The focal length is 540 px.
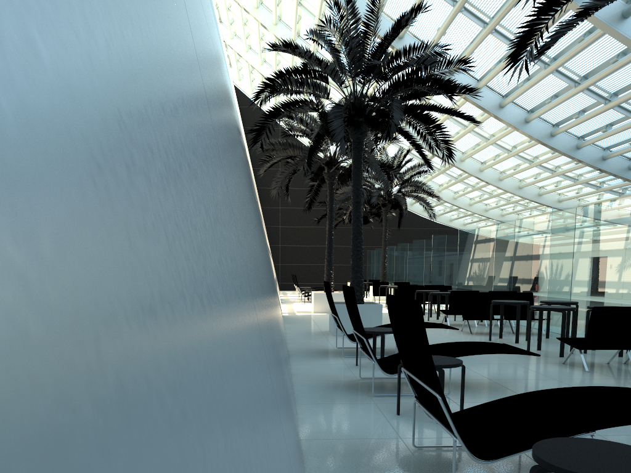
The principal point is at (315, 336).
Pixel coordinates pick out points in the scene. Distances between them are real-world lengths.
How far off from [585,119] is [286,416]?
16362 millimetres

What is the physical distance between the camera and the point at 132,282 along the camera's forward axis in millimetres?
413

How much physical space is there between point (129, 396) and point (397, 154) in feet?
77.3

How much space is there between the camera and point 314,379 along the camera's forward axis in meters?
6.53

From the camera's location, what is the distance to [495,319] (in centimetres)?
1153

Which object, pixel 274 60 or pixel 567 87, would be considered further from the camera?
pixel 274 60

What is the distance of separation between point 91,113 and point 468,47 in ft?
56.5

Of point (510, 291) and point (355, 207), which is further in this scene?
point (510, 291)

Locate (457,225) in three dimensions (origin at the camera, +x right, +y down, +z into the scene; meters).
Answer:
(9.43, -7.35, 35.67)

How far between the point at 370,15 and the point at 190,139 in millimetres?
10308

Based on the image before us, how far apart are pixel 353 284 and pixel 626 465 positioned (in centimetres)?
933

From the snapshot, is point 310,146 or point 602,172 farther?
point 602,172

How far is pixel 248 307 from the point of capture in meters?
1.68

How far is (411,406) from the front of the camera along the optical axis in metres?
5.25

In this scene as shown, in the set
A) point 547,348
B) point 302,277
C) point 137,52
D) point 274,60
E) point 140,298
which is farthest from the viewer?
point 302,277

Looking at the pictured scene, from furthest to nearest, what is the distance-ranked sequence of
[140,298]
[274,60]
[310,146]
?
1. [274,60]
2. [310,146]
3. [140,298]

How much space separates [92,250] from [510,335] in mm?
11811

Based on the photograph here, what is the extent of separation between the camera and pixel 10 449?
0.20m

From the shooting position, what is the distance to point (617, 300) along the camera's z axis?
9.66m

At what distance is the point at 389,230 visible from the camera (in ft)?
109

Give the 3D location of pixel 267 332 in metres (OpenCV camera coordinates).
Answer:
(-0.23, -0.02, 2.60)

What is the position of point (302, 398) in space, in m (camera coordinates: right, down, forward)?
(-0.14, 0.64, 5.57)

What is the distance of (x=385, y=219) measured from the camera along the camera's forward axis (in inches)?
961
